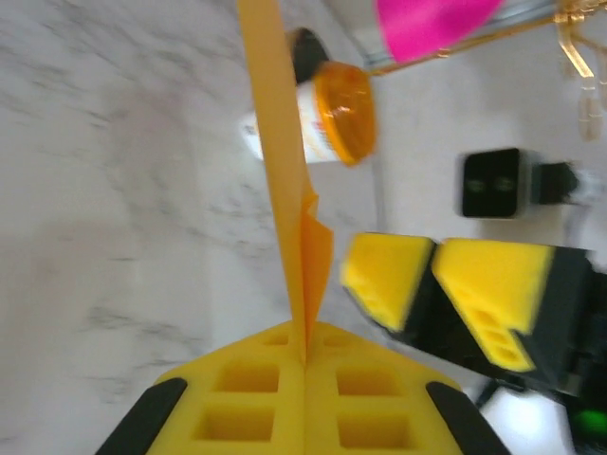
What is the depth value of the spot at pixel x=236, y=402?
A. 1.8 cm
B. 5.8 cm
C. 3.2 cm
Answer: B
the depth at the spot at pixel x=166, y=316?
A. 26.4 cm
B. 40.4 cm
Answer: A
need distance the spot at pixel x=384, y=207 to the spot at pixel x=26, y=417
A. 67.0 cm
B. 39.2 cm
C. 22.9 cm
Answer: A
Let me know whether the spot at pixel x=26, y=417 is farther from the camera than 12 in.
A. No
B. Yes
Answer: A
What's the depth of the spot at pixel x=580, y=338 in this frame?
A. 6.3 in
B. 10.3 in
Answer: A
